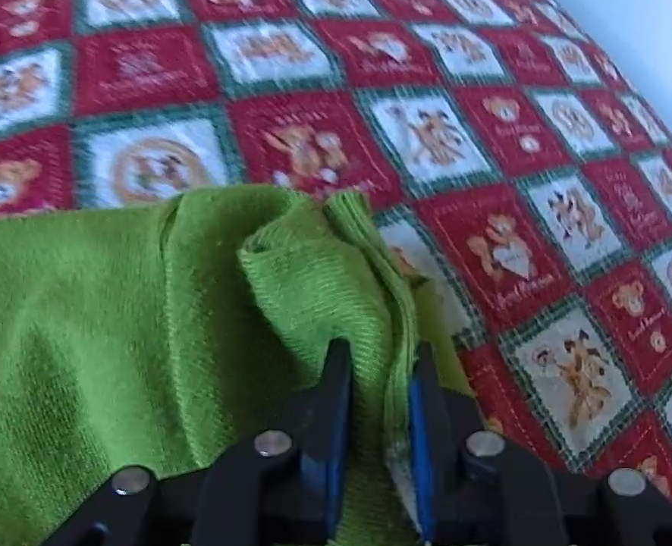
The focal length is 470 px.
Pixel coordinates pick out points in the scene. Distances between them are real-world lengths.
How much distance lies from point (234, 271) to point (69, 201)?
0.390 feet

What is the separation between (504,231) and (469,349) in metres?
0.091

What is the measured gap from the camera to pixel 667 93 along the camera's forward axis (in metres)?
0.937

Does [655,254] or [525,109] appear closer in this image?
[655,254]

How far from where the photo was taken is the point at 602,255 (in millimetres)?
299

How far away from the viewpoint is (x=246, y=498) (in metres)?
0.066

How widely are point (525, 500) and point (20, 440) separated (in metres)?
0.139

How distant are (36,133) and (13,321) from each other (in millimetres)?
126

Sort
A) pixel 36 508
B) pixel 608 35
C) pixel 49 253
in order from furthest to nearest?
pixel 608 35 → pixel 49 253 → pixel 36 508

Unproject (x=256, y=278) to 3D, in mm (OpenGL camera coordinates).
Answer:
(-23, -2, -134)

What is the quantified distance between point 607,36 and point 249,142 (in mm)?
1324

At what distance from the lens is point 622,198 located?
13.77 inches

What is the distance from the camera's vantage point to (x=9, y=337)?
135mm

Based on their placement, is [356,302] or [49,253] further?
[49,253]

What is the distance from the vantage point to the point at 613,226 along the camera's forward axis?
32.3 centimetres

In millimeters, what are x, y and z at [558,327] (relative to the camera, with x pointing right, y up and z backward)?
(131, -34, -252)

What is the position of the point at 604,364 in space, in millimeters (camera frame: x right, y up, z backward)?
(164, -60, -250)

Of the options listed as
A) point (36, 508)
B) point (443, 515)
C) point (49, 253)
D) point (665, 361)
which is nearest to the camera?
point (443, 515)

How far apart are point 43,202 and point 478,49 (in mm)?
386

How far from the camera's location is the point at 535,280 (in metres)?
0.265

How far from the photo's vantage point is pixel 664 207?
0.371 metres

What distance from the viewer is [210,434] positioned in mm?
120
